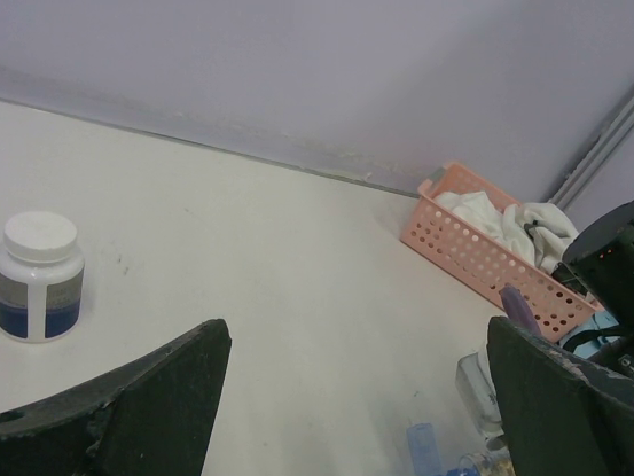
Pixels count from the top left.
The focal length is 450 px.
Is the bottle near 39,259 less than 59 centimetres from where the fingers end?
Yes.
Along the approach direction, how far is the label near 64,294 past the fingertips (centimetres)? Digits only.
10.2
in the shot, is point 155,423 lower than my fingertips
Yes.
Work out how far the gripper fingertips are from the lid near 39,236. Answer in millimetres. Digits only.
247
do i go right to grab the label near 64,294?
No.
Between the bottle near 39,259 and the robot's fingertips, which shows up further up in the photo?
The bottle near 39,259.
